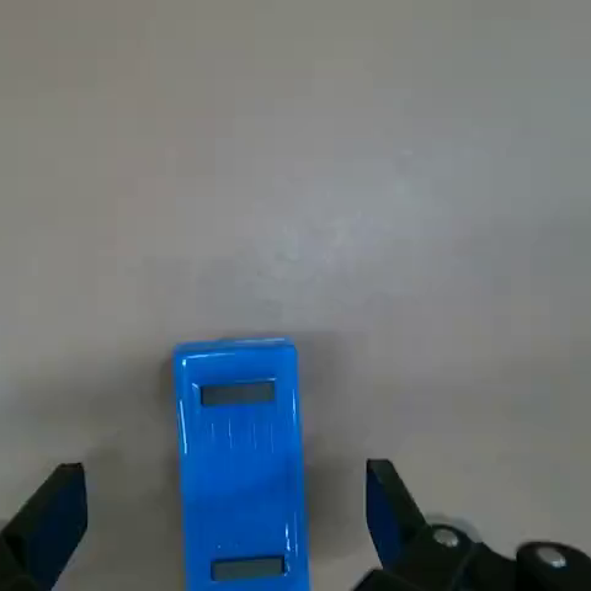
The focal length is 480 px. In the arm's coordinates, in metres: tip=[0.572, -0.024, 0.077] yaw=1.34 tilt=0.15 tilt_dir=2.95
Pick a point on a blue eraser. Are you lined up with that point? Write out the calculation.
Blue eraser: pixel (234, 443)
Spot straight below the gripper: (236, 435)
Offset right in the picture: about -0.001 m
Offset up in the picture: about -0.003 m
Picture right, in the arm's axes = (cos(yaw), sin(yaw)) = (cos(1.34), sin(1.34)) = (0.229, 0.973)
Picture up, in the arm's axes = (-sin(yaw), cos(yaw)) = (-0.973, 0.229)
Move = offset right * picture right + offset up * picture up = -0.001 * (0.229, 0.973) + (-0.003) * (-0.973, 0.229) = (0.003, -0.002) m
New position = tip + move = (0.572, -0.024) + (0.003, -0.002) = (0.575, -0.026) m
Length of the move = sqrt(0.003^2 + (-0.002)^2) = 0.004 m
Lined up (within 0.02 m)? 0.004 < 0.02, so yes
